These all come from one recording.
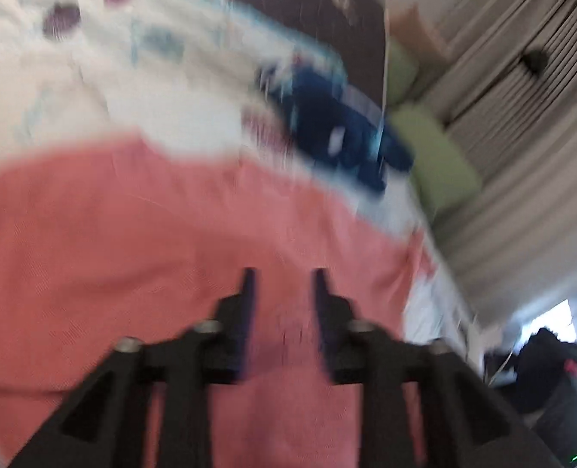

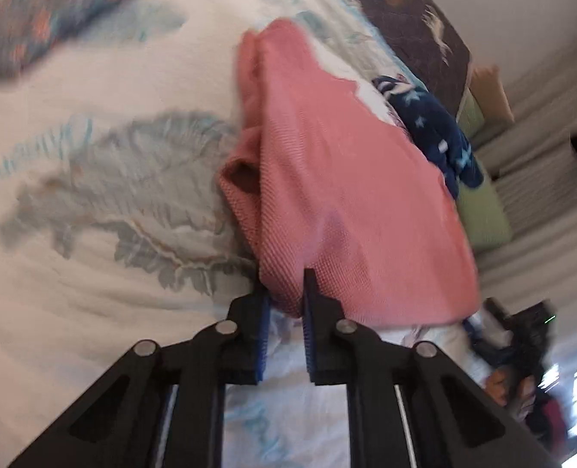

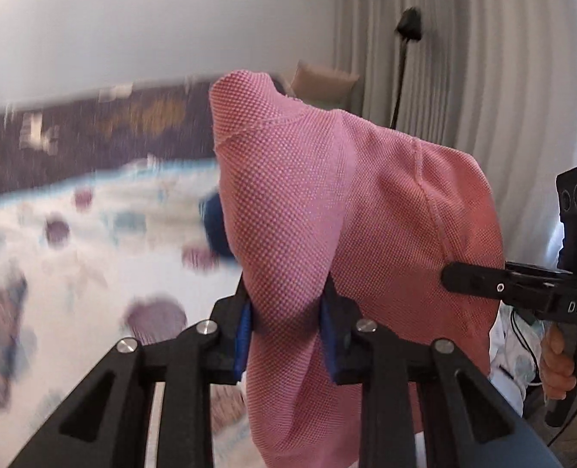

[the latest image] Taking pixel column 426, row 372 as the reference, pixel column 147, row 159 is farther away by 79.6cm.
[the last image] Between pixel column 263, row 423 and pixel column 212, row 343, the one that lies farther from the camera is pixel column 263, row 423.
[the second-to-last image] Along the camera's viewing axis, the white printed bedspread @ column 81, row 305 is 7.3cm out.
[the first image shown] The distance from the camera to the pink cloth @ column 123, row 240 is 16.1cm.
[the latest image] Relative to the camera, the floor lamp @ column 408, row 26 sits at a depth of 79.5cm.
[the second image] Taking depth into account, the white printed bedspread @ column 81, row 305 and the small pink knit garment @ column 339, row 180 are 16.4cm apart.
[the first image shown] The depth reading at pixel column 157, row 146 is 22.4cm.
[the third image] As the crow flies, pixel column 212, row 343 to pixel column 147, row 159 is 98.5cm.
